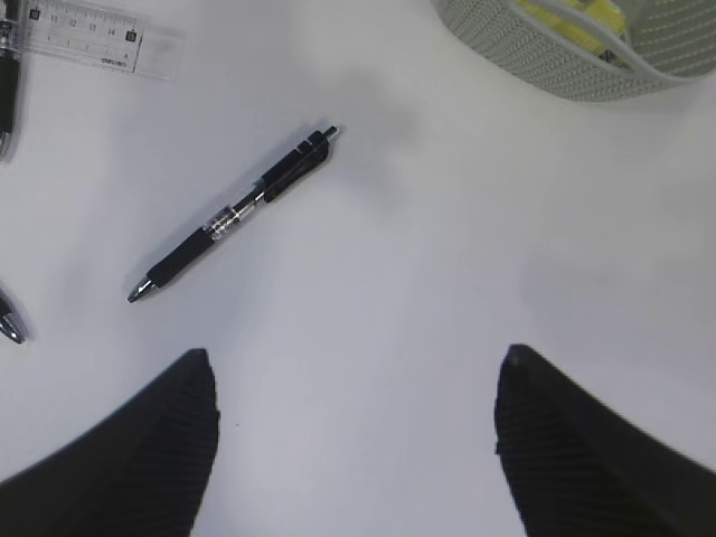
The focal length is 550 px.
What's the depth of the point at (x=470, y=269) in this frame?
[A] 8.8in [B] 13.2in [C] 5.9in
B
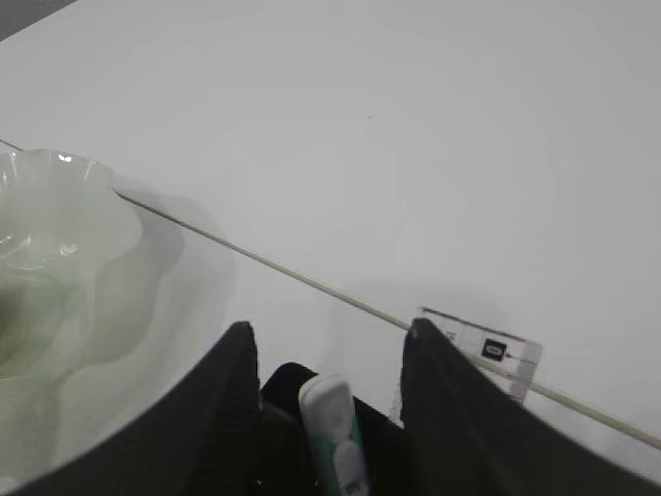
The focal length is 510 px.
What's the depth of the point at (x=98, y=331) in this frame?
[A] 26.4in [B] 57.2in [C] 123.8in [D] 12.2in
D
